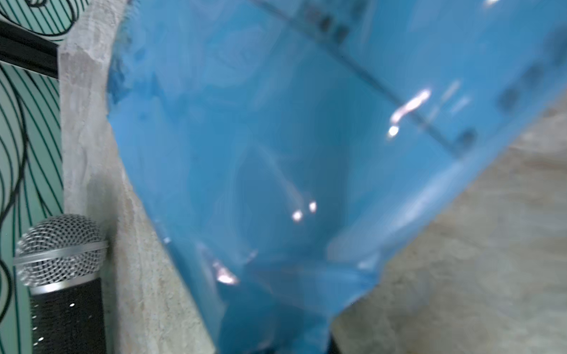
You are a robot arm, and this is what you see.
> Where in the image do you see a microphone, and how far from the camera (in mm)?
(61, 259), 148 mm
